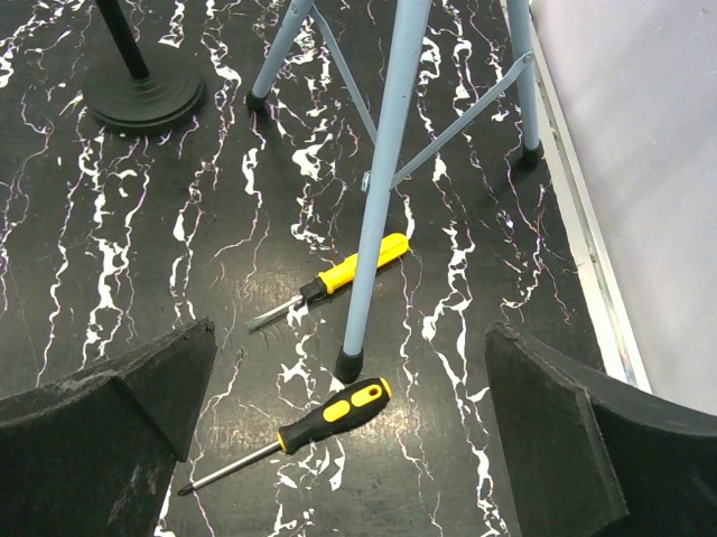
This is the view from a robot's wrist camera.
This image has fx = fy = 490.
From the lens, the point at (x=515, y=314) is about 40.2 cm away.
A straight line from the point at (x=560, y=470) to the point at (x=515, y=314) would be 32.5 cm long.
In the comparison between the point at (x=560, y=470) and the point at (x=132, y=97), the closer to the camera is the point at (x=560, y=470).
Looking at the point at (x=6, y=450) and the point at (x=392, y=490), the camera sits closer to the point at (x=6, y=450).
From the viewpoint of this photo, the point at (x=396, y=298) is 40.2 cm away.
Measured point to point, the point at (x=461, y=269) and the point at (x=392, y=490) are 18.7 cm apart.
